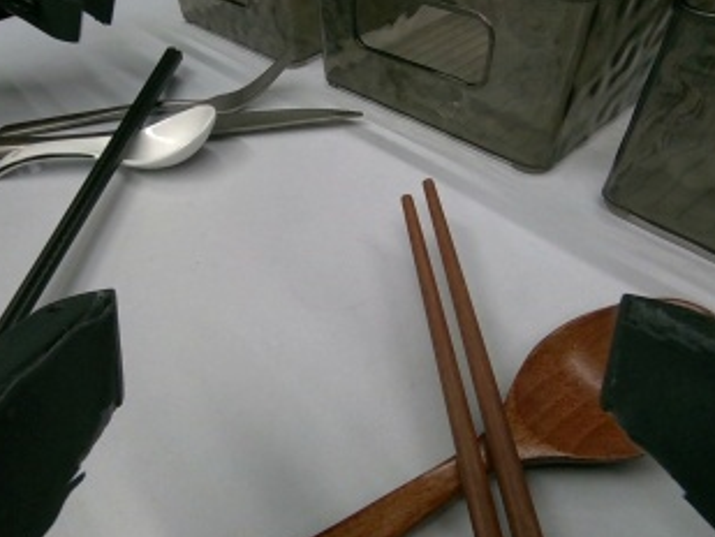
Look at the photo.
How far does the wooden spoon at (561, 417) lie from the point of view of this shot in millimetres? Roughly is fine. Answer in a sentence. Answer: It's 144 mm away.
From where the camera stands, is the brown chopsticks at (450, 373) or the point at (549, 239) closer? Answer in a sentence. Answer: The brown chopsticks at (450, 373) are in front.
Tell me how far into the scene the point at (369, 468) sits, measured from the camera. (in millimetres) Roughly is fine. Tell me briefly. Answer: Roughly 146 mm.
From the camera's point of view, how much farther is the point at (72, 188) than the point at (17, 311) in millimetres? Roughly is fine. Tell me briefly. Answer: By about 63 mm.
does the point at (301, 443) sit closer to the lens than the point at (68, 283) does
Return a boolean. Answer: True
